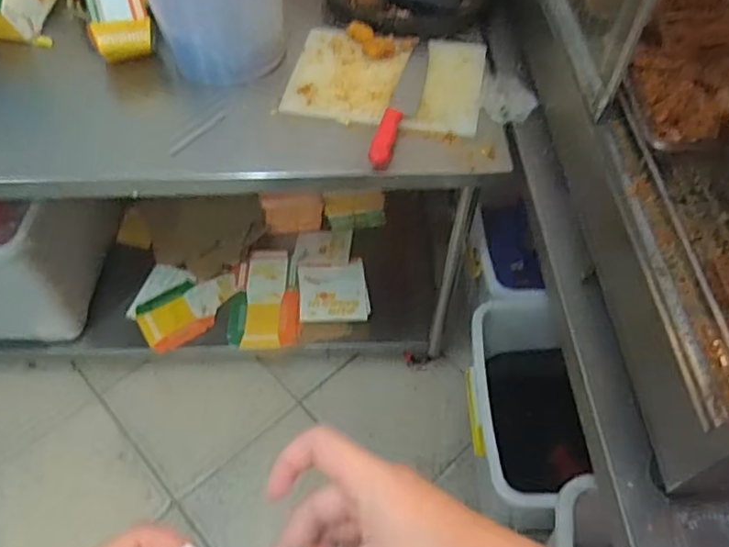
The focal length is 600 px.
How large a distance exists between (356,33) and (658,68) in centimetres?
56.6

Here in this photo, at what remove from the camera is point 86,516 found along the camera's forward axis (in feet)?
4.809

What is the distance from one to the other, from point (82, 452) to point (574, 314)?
4.226 ft

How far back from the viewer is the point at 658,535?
0.648 m

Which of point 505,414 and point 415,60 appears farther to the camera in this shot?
point 505,414

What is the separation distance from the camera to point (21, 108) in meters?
1.195

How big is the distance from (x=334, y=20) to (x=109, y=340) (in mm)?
997

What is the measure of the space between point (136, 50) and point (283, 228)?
0.648 m

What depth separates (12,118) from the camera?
119.3cm

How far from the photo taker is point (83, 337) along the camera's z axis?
1545 mm

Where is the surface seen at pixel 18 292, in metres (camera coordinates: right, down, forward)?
(-0.758, 0.042, 1.295)

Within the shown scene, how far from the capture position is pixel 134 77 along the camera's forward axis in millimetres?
1164

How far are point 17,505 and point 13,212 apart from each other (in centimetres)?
71.5

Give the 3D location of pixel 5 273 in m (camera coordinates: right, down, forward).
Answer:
(-0.763, 0.001, 1.257)

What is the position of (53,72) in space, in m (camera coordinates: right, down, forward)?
(-0.625, -0.404, 1.199)

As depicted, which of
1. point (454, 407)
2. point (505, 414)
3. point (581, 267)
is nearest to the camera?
point (581, 267)

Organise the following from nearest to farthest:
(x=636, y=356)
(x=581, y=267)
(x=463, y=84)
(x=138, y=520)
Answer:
(x=636, y=356)
(x=581, y=267)
(x=463, y=84)
(x=138, y=520)

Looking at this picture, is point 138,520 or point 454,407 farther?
point 454,407

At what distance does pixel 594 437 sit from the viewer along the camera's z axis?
2.390 ft

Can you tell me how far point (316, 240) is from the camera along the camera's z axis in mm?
1628

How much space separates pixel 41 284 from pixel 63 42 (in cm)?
51.2

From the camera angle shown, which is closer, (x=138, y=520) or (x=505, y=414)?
(x=505, y=414)

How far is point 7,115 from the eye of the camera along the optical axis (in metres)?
1.187
